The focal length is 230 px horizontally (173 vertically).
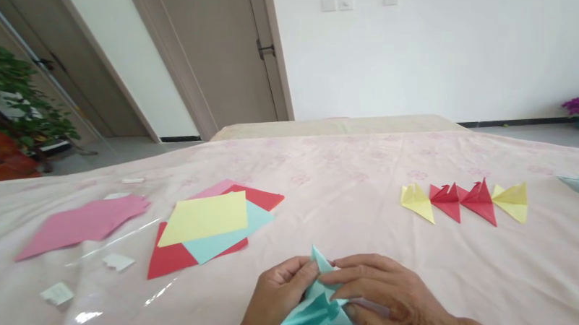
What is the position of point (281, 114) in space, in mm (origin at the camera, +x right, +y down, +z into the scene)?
(-60, -608, 2160)

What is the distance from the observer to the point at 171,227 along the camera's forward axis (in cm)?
47.5

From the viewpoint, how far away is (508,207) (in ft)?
1.232

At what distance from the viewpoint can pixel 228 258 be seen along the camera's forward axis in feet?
1.271

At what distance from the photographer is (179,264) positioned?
1.281 feet

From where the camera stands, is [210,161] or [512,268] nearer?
[512,268]

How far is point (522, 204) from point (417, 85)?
75.99 inches

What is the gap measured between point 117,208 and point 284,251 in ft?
1.368

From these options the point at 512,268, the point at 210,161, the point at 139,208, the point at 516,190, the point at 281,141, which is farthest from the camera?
the point at 281,141

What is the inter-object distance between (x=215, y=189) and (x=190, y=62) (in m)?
1.884

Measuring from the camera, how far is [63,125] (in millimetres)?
2158

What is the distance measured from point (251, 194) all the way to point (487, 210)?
487mm

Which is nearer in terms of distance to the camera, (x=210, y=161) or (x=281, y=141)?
(x=210, y=161)

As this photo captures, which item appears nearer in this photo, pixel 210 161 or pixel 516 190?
pixel 516 190

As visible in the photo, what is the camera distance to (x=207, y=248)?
411 millimetres

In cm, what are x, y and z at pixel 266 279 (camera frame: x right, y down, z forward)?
(-2.4, 18.0, 27.1)

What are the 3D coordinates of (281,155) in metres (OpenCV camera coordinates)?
(-0.021, -0.029, 0.720)

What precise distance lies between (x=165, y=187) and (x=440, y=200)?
655mm

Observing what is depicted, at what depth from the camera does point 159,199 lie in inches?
22.91

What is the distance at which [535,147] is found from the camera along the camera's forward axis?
0.596 meters

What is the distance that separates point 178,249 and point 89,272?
122 millimetres

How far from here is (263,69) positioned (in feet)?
6.268

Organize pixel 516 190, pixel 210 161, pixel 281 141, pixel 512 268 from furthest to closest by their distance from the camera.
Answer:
pixel 281 141
pixel 210 161
pixel 516 190
pixel 512 268
